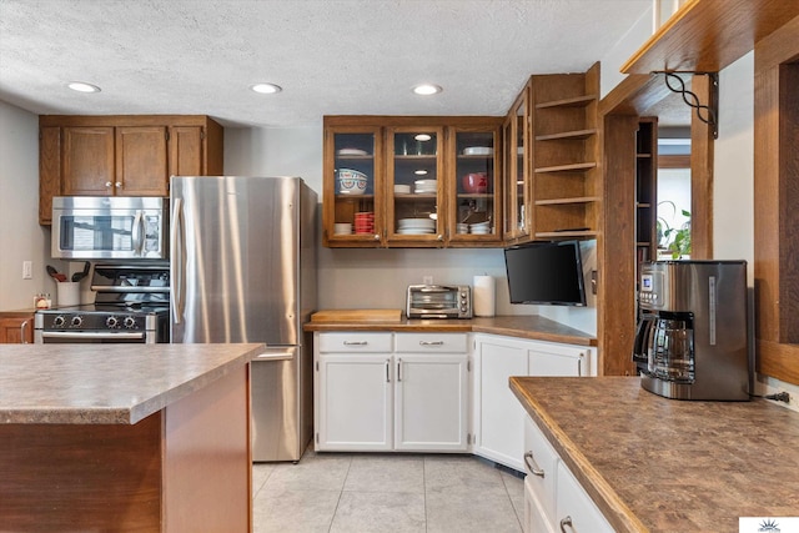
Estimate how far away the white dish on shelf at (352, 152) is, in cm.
337.7
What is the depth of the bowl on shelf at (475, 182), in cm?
336.5
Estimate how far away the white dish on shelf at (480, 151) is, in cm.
337.7
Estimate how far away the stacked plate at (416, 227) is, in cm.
335.7
